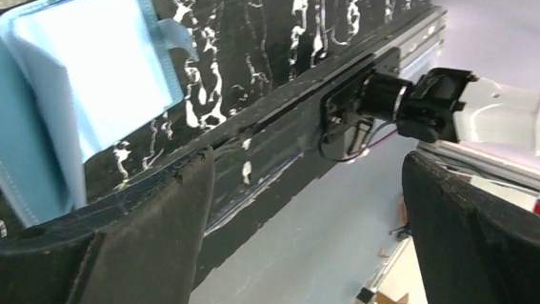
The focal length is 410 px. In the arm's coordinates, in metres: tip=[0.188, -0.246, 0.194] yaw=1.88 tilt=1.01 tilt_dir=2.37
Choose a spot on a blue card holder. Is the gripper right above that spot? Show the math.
Blue card holder: at (63, 81)
Spot straight below the gripper: (66, 59)
Error right in the image ~ -0.025 m
Error up in the image ~ 0.008 m (measured parallel to the ground, though from here the point appears below the landing spot)
Image right, in the arm's axes = (cos(yaw), sin(yaw)) = (cos(1.88), sin(1.88)) = (-0.304, 0.953)
Image up, in the arm's axes = (-sin(yaw), cos(yaw)) = (-0.953, -0.304)
Move = error right * image right + error up * image up = -0.025 * (-0.304, 0.953) + 0.008 * (-0.953, -0.304) = (0.000, -0.026) m
New position = tip + move = (0.188, -0.246) + (0.000, -0.026) = (0.188, -0.272) m
Distance to move = sqrt(0.000**2 + (-0.026)**2) = 0.026 m
Lined up (within 0.02 m)? 0.026 >= 0.02, so no
